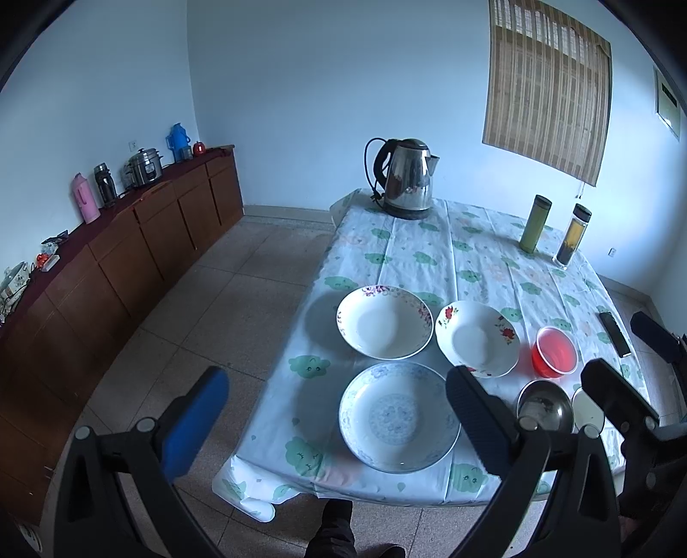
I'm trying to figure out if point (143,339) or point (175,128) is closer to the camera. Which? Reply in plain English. Measured from the camera, the closer of point (143,339) and point (175,128) is point (143,339).
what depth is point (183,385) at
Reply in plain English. The scene depth at point (183,385) is 4.0 ft.
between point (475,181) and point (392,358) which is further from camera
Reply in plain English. As for point (475,181) and point (392,358), the farther away is point (475,181).
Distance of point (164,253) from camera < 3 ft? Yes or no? No
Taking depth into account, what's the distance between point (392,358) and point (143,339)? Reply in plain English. Taking depth into account, point (392,358) and point (143,339) are 5.8 ft apart.
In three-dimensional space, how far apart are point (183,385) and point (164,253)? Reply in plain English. The direct distance between point (183,385) and point (164,253) works out to 3.3 ft.
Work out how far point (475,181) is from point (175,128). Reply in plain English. From point (475,181) to point (175,128) it is 8.6 ft.
